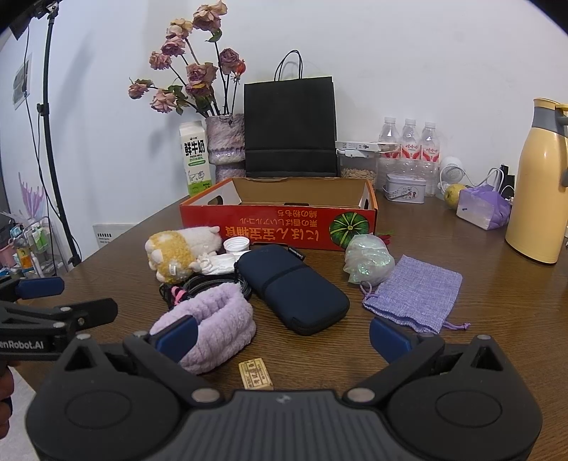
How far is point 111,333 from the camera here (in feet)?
0.822

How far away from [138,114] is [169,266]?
0.871 m

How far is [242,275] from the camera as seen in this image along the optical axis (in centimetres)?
31.1

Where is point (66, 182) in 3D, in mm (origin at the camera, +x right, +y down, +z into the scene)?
(-1227, -409, 1055)

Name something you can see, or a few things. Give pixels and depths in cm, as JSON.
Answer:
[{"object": "headband", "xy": [209, 326], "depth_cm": 19.3}, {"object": "box", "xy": [277, 227], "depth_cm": 40.4}]

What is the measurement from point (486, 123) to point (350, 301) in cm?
76.1

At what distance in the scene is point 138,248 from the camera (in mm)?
452

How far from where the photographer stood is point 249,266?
30.5cm

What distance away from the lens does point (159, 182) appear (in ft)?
3.042

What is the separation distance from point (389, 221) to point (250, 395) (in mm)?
518

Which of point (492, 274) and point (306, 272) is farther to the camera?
point (492, 274)

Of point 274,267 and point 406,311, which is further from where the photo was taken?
point 274,267

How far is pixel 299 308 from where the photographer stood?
0.816 ft

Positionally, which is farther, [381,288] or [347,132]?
[347,132]

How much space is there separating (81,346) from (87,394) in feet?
0.094

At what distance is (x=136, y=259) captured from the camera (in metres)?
0.415

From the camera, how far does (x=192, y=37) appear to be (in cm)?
63.1

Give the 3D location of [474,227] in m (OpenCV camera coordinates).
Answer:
(0.421, -0.063, 0.476)
